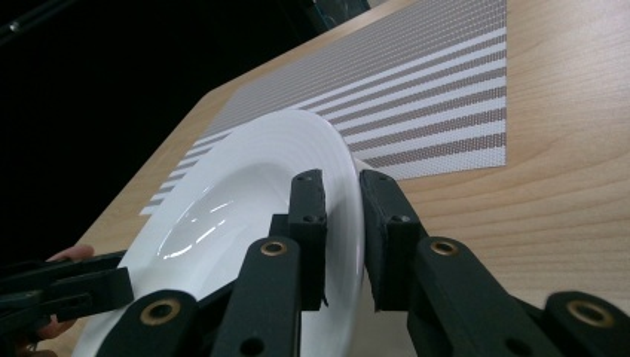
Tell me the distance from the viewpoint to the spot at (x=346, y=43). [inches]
It's 17.4 in away.
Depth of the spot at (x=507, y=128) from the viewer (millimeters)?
I'd say 188 mm.
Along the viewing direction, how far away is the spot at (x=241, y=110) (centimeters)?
Maybe 51.2 cm.
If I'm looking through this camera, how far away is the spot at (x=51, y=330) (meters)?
0.214 m, roughly.
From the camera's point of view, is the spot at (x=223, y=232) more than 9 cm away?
yep
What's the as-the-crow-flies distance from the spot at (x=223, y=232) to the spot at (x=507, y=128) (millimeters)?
Just about 185 mm.
